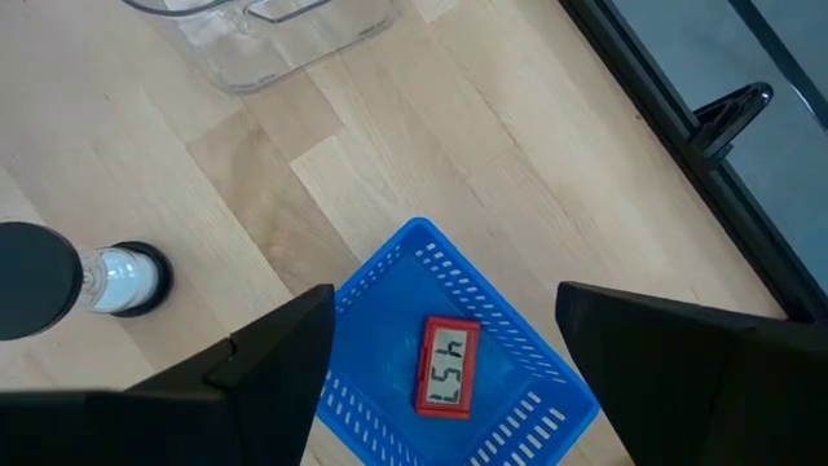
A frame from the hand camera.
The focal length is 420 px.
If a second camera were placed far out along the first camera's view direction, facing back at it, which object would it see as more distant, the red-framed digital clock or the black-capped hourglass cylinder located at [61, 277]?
the black-capped hourglass cylinder
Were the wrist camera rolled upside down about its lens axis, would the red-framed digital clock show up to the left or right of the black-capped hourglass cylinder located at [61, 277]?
left
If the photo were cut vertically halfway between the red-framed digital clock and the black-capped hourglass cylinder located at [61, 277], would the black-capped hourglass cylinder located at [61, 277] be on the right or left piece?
left
